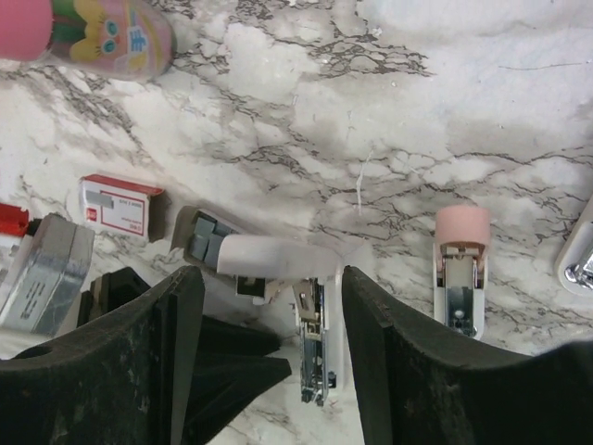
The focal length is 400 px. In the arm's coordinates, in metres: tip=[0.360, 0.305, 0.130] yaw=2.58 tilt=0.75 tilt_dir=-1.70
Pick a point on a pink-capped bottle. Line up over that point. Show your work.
Pink-capped bottle: pixel (107, 37)
Going straight down, the gripper lands at: (343, 220)
Error right in the picture ≈ -0.114 m
Error up in the picture ≈ 0.104 m
Picture right, in the arm's axes = (cos(yaw), sin(yaw)) = (cos(2.58), sin(2.58)) = (-0.846, 0.533)
Picture up, in the arm's axes = (-sin(yaw), cos(yaw)) = (-0.533, -0.846)
Move = error right × picture right + error up × picture up = -0.114 × (-0.846, 0.533) + 0.104 × (-0.533, -0.846) = (0.041, -0.149) m
Goal = tip + move = (0.360, 0.305) + (0.041, -0.149) = (0.401, 0.156) m
Distance to move = √(0.041² + (-0.149)²) = 0.155 m
Lined up to begin with (within 0.02 m)? 0.155 ≥ 0.02, so no
